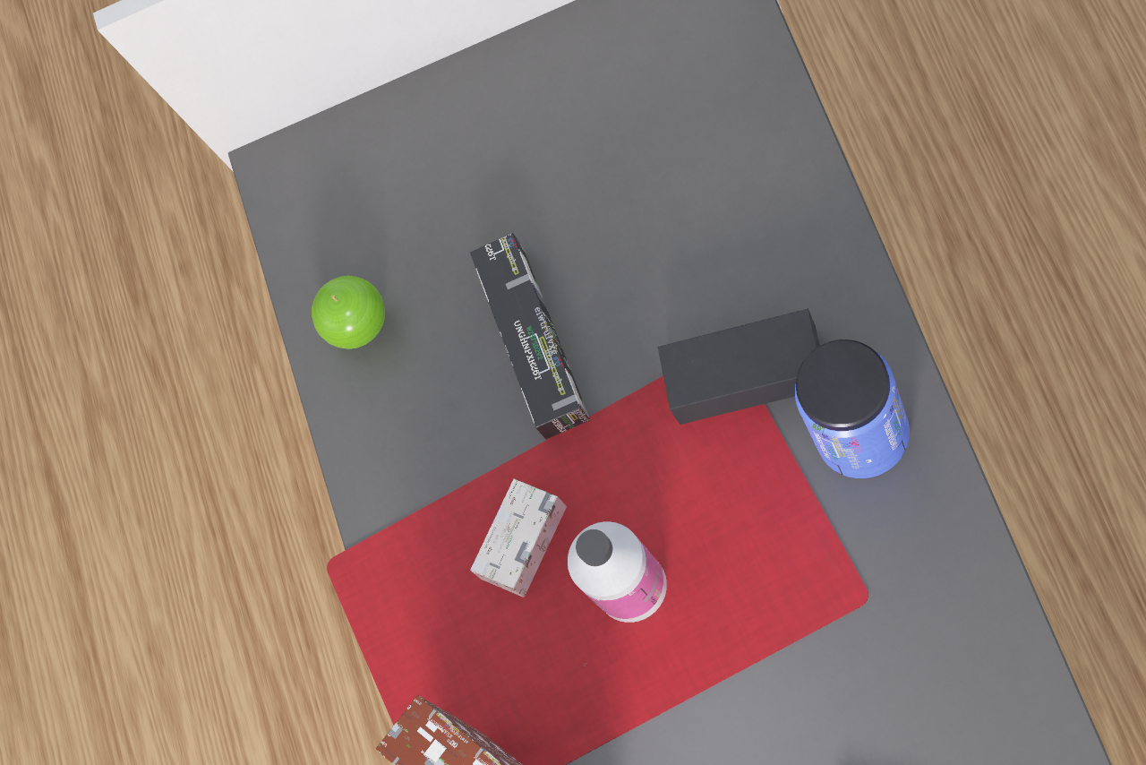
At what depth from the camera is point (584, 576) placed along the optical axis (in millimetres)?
1816

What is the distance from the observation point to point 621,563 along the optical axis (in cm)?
180.8

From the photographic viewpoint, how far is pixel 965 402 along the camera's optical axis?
2822 millimetres

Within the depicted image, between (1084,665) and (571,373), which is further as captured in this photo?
(1084,665)

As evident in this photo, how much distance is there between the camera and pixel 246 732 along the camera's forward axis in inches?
115.34

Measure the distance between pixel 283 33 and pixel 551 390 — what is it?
0.45 meters

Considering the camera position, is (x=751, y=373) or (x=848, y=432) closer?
(x=848, y=432)

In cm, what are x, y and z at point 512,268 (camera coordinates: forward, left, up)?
(202.2, 5.9, 11.2)

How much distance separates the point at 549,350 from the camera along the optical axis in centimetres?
198.3

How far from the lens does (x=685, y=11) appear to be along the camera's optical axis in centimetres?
211.4

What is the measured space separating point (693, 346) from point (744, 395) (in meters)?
0.07

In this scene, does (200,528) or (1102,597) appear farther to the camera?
(200,528)

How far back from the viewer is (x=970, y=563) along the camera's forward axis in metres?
1.85

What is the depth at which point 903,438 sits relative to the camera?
1.87 meters

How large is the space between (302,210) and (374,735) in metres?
0.99

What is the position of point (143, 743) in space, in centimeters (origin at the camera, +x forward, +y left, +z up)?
(296.4, 61.6, -51.7)

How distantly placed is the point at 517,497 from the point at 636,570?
0.18 metres
